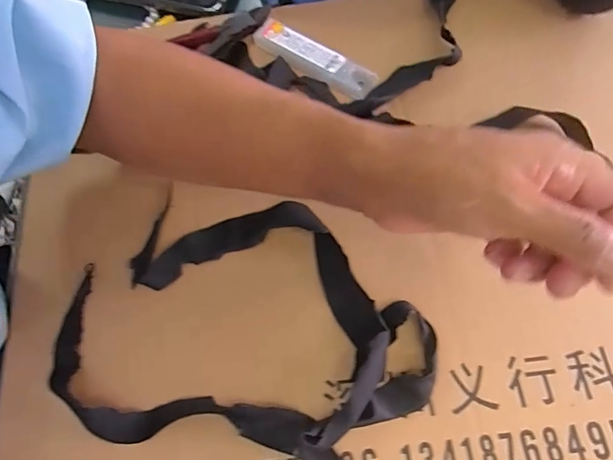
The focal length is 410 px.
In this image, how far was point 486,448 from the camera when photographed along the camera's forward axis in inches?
9.09

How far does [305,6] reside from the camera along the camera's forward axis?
372 millimetres

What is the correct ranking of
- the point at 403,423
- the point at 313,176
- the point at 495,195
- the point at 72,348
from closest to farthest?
the point at 495,195 < the point at 313,176 < the point at 403,423 < the point at 72,348

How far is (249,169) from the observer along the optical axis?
0.231 m

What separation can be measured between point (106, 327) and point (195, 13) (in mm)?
283

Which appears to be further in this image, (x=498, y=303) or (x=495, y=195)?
(x=498, y=303)

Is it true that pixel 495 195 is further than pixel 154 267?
No

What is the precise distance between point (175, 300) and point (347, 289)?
0.388ft

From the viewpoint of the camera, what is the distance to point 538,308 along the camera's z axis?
0.257m

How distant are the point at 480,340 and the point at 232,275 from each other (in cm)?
16.7

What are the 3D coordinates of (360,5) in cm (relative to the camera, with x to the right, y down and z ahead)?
(4.7, -19.8, 37.0)

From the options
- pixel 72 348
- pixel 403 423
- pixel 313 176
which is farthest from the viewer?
pixel 72 348

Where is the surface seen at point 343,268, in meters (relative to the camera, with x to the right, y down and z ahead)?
(0.024, 0.026, 0.270)

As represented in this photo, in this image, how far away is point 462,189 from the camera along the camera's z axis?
6.58 inches

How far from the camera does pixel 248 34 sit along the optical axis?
360mm

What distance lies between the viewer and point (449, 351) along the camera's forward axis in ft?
0.824

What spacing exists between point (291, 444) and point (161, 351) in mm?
105

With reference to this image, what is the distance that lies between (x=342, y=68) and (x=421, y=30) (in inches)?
3.23

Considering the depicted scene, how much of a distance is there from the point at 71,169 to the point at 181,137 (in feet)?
0.449

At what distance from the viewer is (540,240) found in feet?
0.548

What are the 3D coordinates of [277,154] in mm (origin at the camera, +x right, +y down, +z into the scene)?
(-15, -39, 216)

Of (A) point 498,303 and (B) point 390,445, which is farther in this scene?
(A) point 498,303

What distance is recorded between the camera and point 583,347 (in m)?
0.249
